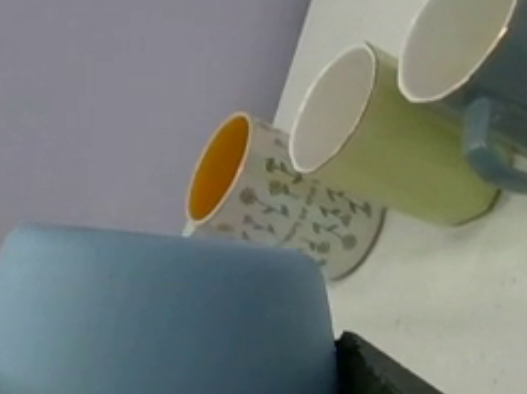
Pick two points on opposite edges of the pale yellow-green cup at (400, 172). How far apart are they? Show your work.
Physical span ≈ 11.8 cm
Opposite edges: (315, 84), (451, 224)
Span in pixels = √((451 − 315)² + (224 − 84)²) = 195 px
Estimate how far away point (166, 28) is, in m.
0.862
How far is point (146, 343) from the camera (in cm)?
11.5
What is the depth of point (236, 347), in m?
0.117
